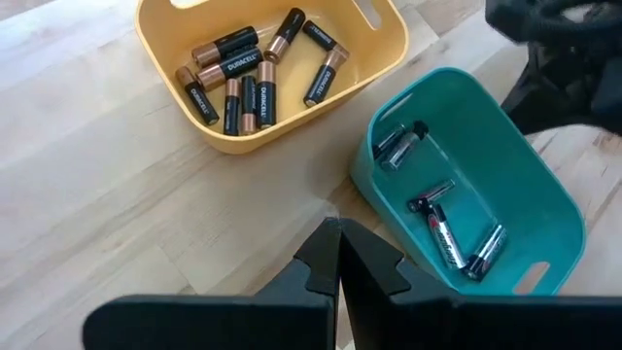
Estimate, in the real 3D scene, the distance from the point at (525, 241) to the teal bin at (544, 194). No need to be exact. ~0.04 metres.
I'd like the distance from the camera to the point at (474, 179). No need to be exact. ~0.26 metres.
Quick one: depth of the teal bin at (544, 194)? No need to be exact. ~0.22 metres.
How distant is the point at (99, 184) from the point at (399, 47)? No need to be exact. ~0.22 metres.
What is the depth value of the point at (525, 241)? No need to be exact. ~0.24 metres.
Can you measure the point at (315, 189) to the point at (604, 111)? No need to be exact. ~0.18 metres.
Give me the depth of the point at (99, 184). No need to be exact. ~0.20 metres.
What's the straight distance from the point at (474, 179) over to the point at (533, 188)? No need to be exact. ~0.04 metres.
